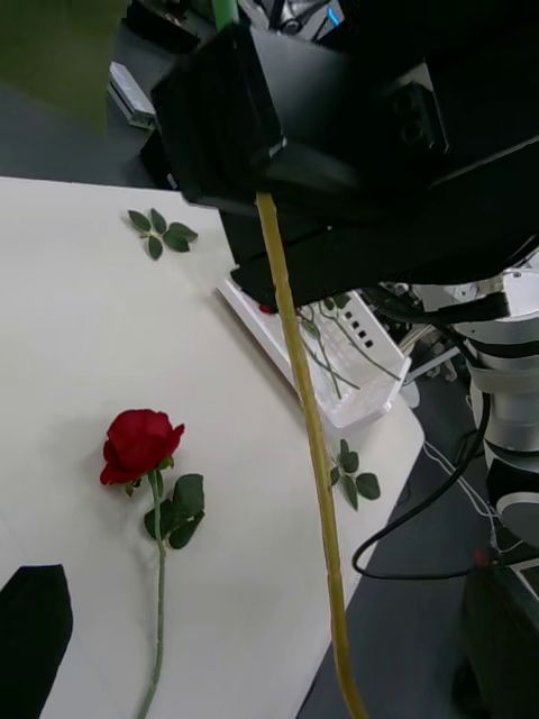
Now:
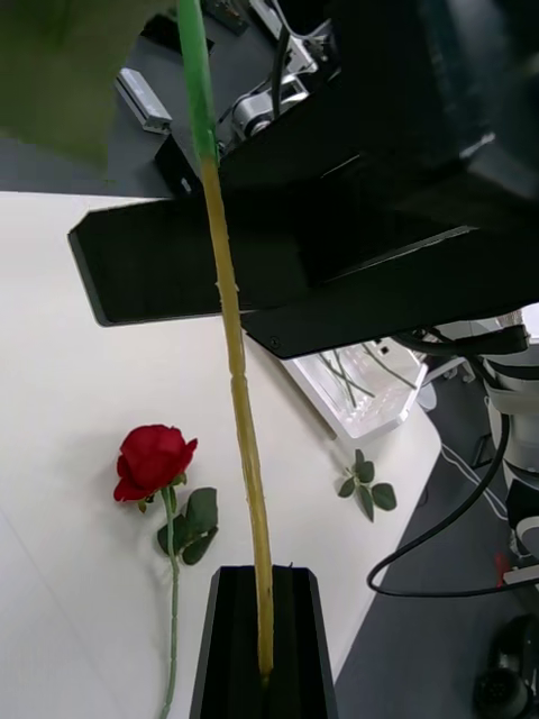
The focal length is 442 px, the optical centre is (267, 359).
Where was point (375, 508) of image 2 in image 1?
[359, 497]
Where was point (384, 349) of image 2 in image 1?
[369, 343]
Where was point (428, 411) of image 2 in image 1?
[411, 408]
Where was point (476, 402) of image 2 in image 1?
[458, 402]
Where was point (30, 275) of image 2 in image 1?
[17, 261]
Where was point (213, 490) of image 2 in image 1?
[200, 476]
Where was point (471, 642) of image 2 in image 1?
[451, 634]
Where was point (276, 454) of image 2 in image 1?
[262, 443]
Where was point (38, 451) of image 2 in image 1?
[25, 434]
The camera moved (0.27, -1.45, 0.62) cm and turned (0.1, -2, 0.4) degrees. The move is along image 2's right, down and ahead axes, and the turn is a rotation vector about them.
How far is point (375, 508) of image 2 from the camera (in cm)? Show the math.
Same point in image 1: (359, 497)
Lens distortion: small
With the camera's turn undone = (359, 497) rotated by (-0.1, 2, -0.4) degrees = (376, 498)
Shift in y = 498 - 508 = -10 px
Pixels from centre = 498 - 359 = 139 px
Depth = (focal length × move down - pixels from centre × move ahead) / shift = (442 × (-1.45) - 139 × 0.62) / (-10) = (-640.9 - 86.18) / (-10) = -727.08 / (-10) = 72.7 cm
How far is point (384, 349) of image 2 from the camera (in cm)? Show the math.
Same point in image 1: (369, 343)
Lens distortion: small
With the camera's turn undone = (369, 343) rotated by (-0.1, 2, -0.4) degrees = (385, 343)
Shift in y = 343 - 349 = -6 px, too small to triangulate
Estimated depth ≈ 93.3 cm
